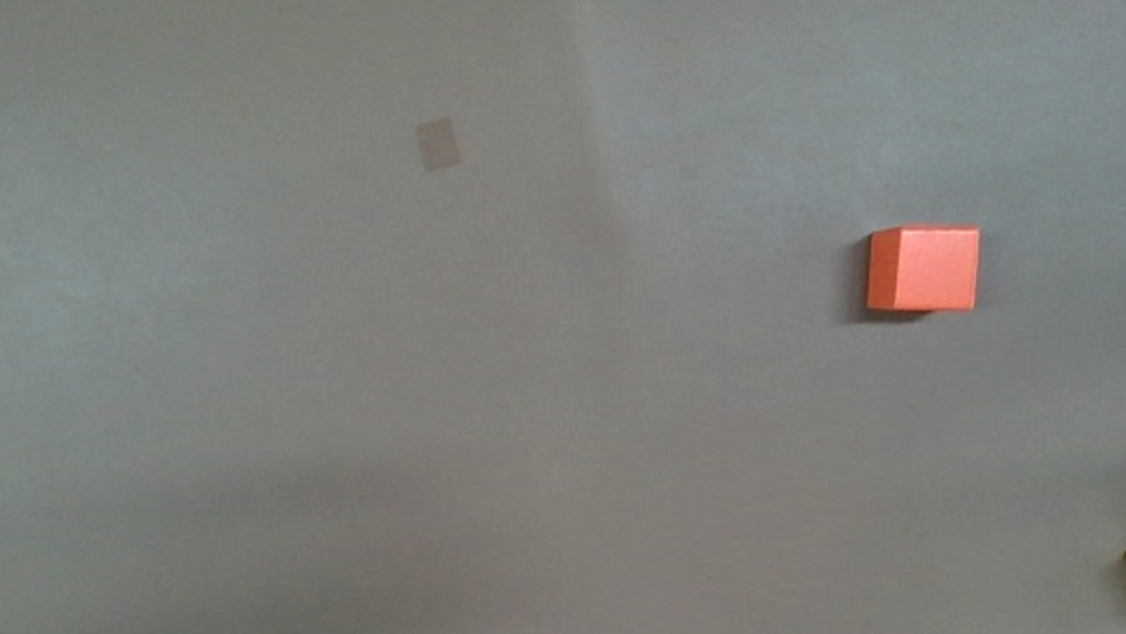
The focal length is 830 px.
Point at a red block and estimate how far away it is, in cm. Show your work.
Position in the image: (921, 262)
Endpoints: (923, 225), (923, 309)
Span in pixels = 309 - 225 = 84 px
Actual span ≈ 4.9 cm
Depth = focal length * actual span / span in pixels = 830 * 4.9 / 84 = 48.4 cm
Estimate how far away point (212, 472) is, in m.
0.566
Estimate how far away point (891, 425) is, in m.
0.557
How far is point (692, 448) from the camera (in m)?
0.561
